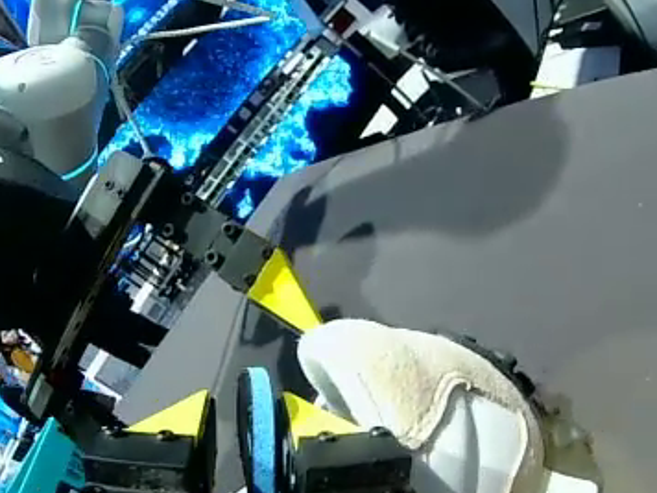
Check whether pixel [52, 187] lies at a greater depth than pixel [549, 492]. Yes or no? yes
Tell me if pixel [364, 111] is beyond 400 centimeters from the camera. Yes or no? no
Estimate how far from the lens pixel [218, 117] is. 222.2 centimeters
Who's closer to the camera, pixel [464, 477] or pixel [106, 211]? pixel [464, 477]
